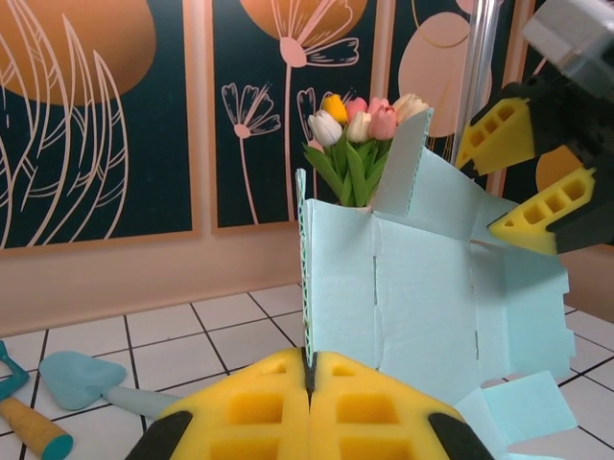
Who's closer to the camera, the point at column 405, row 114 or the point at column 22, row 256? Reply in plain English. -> The nearer one is the point at column 405, row 114.
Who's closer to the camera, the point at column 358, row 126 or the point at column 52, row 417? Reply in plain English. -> The nearer one is the point at column 52, row 417.
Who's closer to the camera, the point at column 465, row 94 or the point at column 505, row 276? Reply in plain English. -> The nearer one is the point at column 505, row 276.
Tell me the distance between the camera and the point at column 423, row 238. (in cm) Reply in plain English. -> Close to 17.7 centimetres.
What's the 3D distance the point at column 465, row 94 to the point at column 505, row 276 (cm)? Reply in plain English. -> About 73.4 centimetres apart.
